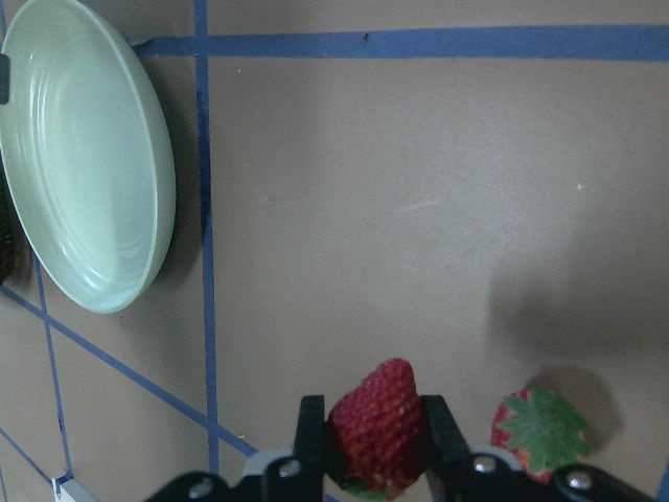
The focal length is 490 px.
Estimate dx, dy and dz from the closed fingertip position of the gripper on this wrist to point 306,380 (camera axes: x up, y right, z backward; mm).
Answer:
(-10, -28, -96)

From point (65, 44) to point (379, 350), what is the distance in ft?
0.891

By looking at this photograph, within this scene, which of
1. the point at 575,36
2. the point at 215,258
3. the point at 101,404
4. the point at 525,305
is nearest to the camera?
the point at 575,36

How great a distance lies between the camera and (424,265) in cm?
19.8

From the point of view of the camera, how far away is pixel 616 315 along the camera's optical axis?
0.525 ft

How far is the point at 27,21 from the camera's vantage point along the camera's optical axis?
0.986 feet

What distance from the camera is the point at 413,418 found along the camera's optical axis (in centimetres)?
13.5

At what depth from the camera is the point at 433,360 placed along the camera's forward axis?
20.6 centimetres

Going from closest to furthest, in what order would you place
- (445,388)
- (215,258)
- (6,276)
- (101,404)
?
(445,388) < (215,258) < (101,404) < (6,276)

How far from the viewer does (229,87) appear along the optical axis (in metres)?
0.240

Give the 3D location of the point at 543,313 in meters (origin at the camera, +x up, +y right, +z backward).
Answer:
(-0.022, 0.074, -0.174)

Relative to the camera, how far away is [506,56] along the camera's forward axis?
0.162 meters

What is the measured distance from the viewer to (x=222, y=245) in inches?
10.67

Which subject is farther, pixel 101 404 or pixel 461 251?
pixel 101 404

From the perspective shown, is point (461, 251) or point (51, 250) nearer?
point (461, 251)

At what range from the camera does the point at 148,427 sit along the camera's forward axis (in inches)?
14.81

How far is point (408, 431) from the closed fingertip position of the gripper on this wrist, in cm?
3.1

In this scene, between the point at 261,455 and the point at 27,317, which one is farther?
the point at 27,317

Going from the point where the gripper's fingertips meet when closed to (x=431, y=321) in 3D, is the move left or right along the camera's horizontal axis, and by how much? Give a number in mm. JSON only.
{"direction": "right", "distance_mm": 27}

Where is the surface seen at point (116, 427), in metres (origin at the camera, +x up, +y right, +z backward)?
(-0.149, -0.187, -0.412)

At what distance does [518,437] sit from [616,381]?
39mm

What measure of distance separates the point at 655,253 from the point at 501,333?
0.059 m

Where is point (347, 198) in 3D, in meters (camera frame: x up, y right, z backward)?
(0.024, 0.005, -0.214)

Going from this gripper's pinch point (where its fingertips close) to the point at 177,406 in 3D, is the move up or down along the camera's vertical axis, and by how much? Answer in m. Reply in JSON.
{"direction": "down", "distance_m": 0.051}

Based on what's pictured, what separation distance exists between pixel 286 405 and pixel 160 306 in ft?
0.381

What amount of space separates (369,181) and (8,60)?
279mm

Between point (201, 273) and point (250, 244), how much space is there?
0.049 metres
